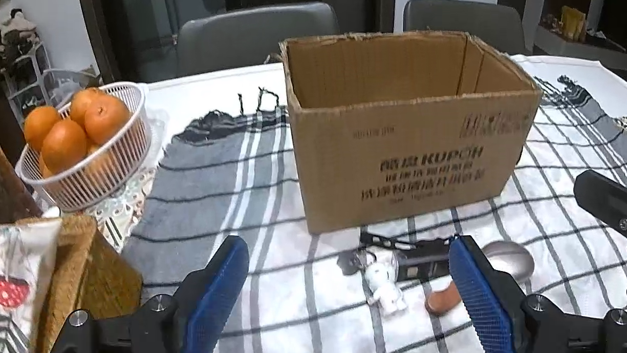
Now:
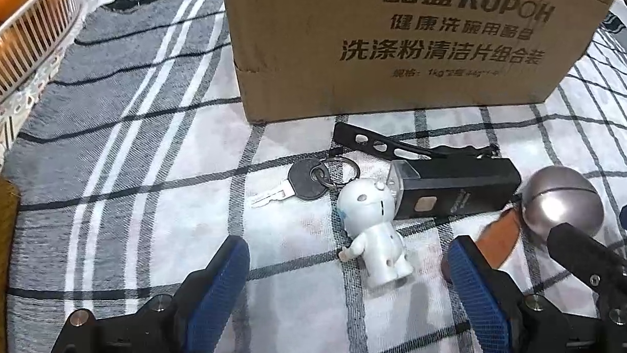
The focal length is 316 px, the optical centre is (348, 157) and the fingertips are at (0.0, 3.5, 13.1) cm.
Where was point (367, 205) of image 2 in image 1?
[379, 274]
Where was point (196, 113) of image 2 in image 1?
[275, 228]
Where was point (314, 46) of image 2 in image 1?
[347, 196]
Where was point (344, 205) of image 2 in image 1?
[368, 276]
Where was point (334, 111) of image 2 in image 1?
[360, 224]
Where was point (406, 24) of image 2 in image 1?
[394, 178]
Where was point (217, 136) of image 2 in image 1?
[291, 242]
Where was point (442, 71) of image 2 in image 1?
[420, 196]
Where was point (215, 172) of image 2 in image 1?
[293, 263]
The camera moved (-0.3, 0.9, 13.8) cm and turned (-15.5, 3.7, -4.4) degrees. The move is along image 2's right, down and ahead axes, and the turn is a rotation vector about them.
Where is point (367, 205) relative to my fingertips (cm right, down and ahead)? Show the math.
Same point in image 1: (379, 274)
Lens distortion: too large to triangulate
Depth by eye ≈ 13.5 cm
Right of the camera = (x - centre x) · depth / focal length = (367 - 348) · 13.5 / 316 = 0.8 cm
Down from the camera = (y - centre y) · depth / focal length = (205 - 157) · 13.5 / 316 = 2.1 cm
From the fingertips = (right, down, depth) - fingertips = (0.8, 2.1, 13.5) - (0.0, 3.5, 13.1) = (0.8, -1.4, 0.4) cm
If I closed now, would that point be between the fingertips? maybe
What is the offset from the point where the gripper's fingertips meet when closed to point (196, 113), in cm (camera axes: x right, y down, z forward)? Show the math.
Same point in image 1: (275, 228)
Lens distortion: too large to triangulate
Depth by eye ≈ 18.4 cm
Right of the camera ≈ -9.7 cm
Down from the camera ≈ -2.8 cm
From the fingertips = (right, down, depth) - fingertips = (-9.7, -2.8, 18.4) - (0.0, 3.5, 13.1) = (-9.7, -6.3, 5.3) cm
If I closed now, would that point be between the fingertips? no
